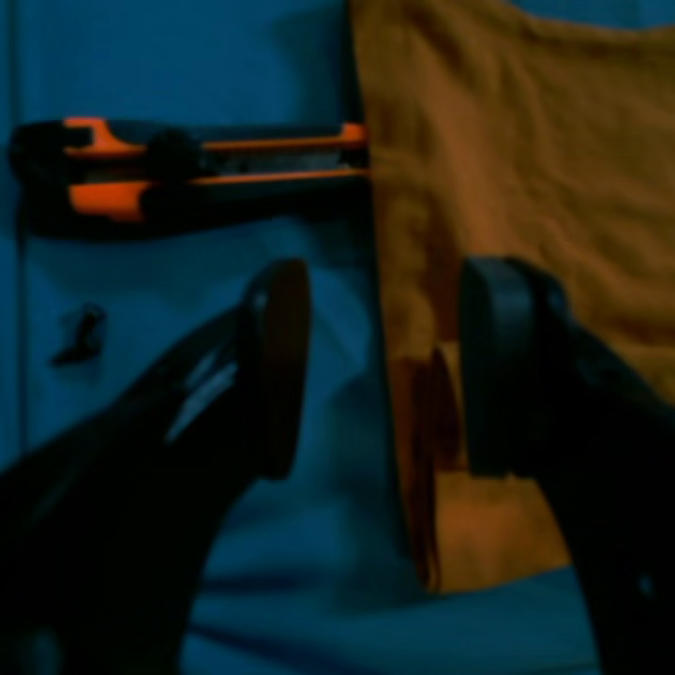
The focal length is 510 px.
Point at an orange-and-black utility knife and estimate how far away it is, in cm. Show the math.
Pixel: (127, 179)
Edge pixels: (18, 178), (366, 178)
Apparent size = 366 − 18 = 348 px
True size ≈ 13.2 cm
Distance = focal length × true size ÷ apparent size = 510 × 13.2 ÷ 348 = 19.3 cm
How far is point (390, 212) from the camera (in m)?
0.210
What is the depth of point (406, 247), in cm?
21.1
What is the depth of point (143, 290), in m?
0.206
